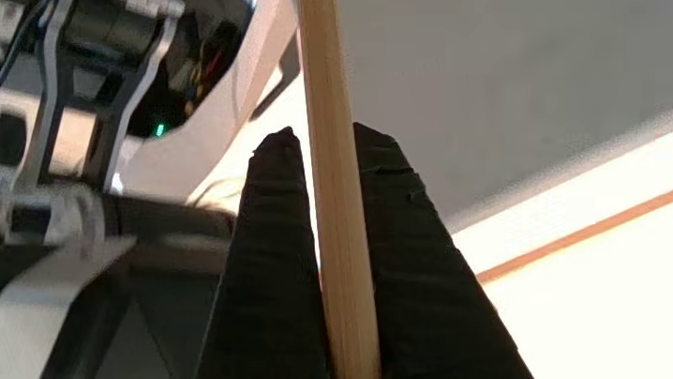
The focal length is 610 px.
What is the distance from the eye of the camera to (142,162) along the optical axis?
971mm

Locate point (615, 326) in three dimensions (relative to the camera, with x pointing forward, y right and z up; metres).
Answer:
(2.396, 1.020, -0.508)

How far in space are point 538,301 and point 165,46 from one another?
2.128 m

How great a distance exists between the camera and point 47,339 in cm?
41.2

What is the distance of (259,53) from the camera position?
0.850 metres

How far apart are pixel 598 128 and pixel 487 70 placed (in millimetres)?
42

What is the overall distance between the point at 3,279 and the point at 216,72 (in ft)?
1.806

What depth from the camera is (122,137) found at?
2.831ft

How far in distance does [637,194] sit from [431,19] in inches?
93.14

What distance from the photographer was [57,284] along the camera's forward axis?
15.83 inches

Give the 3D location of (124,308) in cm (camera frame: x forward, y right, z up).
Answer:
(44.4, -16.0, -8.9)

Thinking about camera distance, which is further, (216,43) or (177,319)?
(216,43)

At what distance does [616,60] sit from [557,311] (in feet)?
8.270

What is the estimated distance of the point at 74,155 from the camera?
0.870m

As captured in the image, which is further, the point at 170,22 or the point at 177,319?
the point at 170,22

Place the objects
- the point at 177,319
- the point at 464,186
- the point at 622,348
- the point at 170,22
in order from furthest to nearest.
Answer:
1. the point at 622,348
2. the point at 170,22
3. the point at 177,319
4. the point at 464,186

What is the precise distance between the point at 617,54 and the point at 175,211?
47.1 cm

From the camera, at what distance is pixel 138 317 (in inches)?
17.20

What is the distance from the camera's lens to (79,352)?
45.9cm

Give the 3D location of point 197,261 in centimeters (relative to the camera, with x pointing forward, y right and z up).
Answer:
(50.4, -11.8, -6.0)

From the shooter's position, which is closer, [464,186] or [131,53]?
[464,186]

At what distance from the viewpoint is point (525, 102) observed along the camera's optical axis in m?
0.197

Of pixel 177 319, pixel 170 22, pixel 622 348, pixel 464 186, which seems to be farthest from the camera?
pixel 622 348
